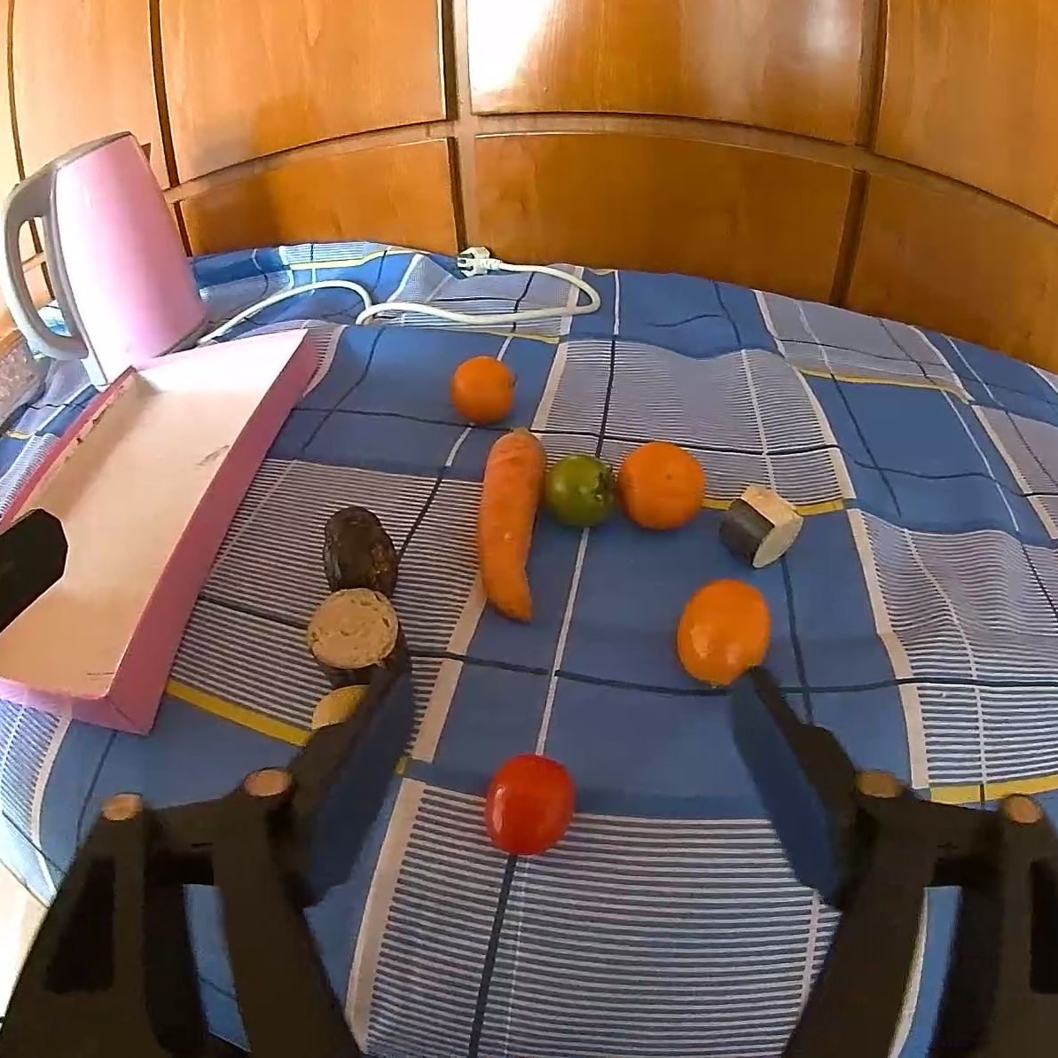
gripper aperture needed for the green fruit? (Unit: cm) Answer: 3.1 centimeters
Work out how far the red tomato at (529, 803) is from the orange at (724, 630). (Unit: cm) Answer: 8.7 centimeters
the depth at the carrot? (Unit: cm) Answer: 22.7 centimeters
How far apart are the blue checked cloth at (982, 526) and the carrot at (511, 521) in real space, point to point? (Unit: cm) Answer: 26.1 centimeters
